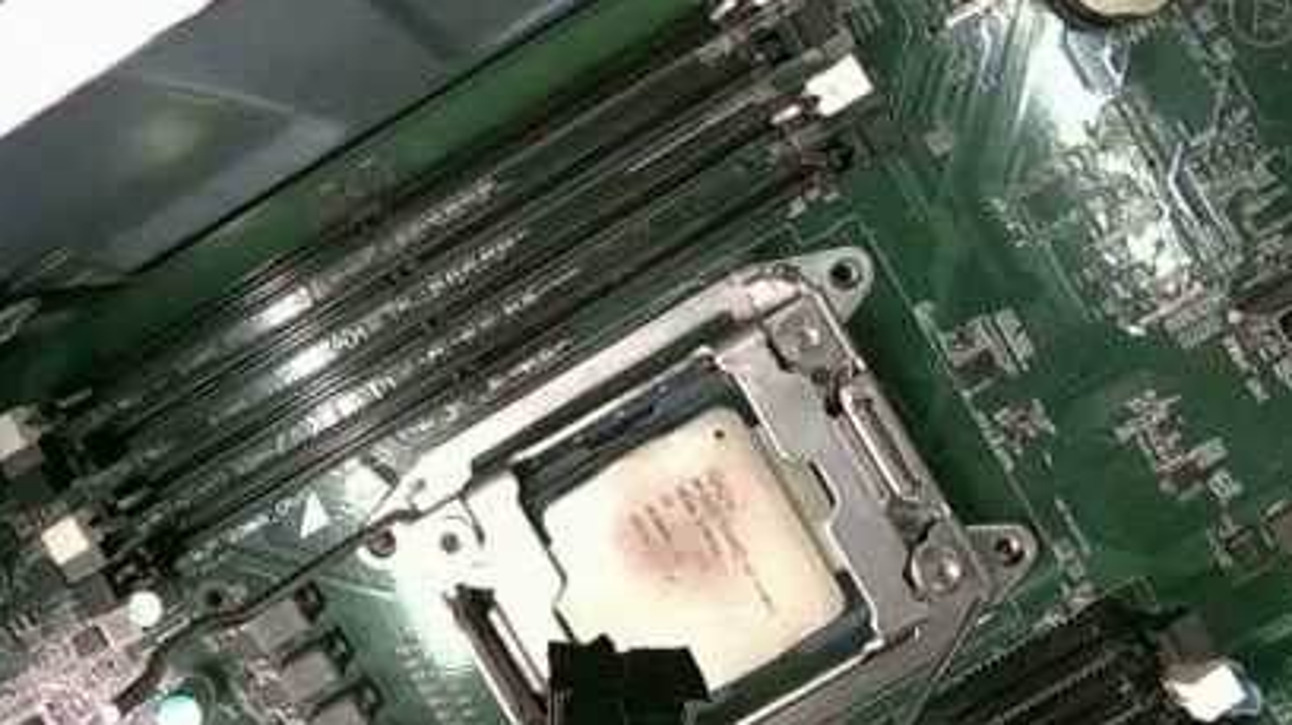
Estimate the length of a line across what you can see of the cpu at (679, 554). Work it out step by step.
Actual size ≈ 4.3 cm
Edges: (620, 456), (750, 673)
Size in the image = √((750 − 620)² + (673 − 456)²) = 253 px
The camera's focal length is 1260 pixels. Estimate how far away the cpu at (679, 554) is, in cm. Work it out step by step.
Depth = focal length × actual size ÷ size in the image = 1260 × 4.3 ÷ 253 = 21.4 cm
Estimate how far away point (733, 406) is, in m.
0.213
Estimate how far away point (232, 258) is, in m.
0.222
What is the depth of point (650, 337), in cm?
21.8
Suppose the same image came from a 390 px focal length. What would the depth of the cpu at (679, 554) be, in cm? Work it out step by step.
Depth = focal length × actual size ÷ size in the image = 390 × 4.3 ÷ 253 = 6.6 cm
